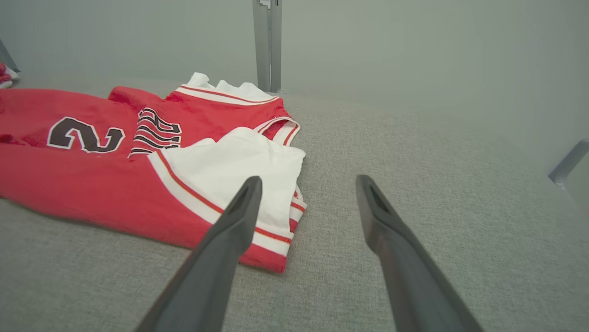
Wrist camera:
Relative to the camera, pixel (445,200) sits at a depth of 234 mm.
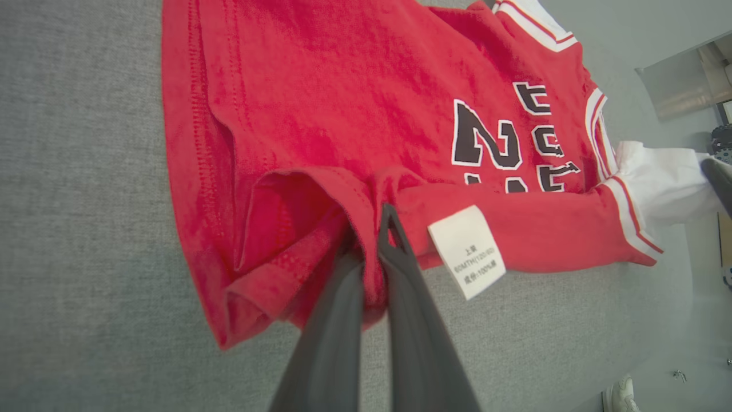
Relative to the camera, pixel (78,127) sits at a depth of 105 mm.
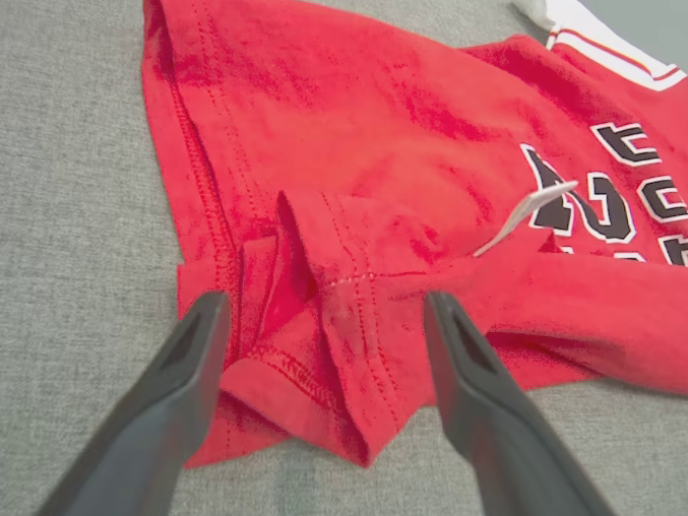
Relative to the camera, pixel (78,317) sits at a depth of 144 mm.
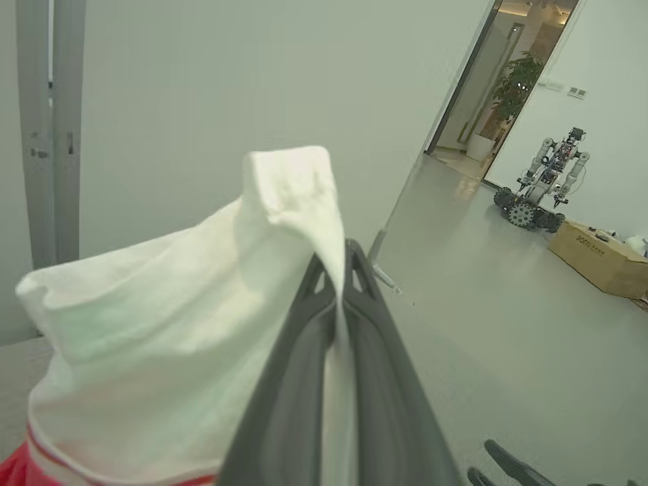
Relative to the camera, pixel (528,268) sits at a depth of 1977 mm.
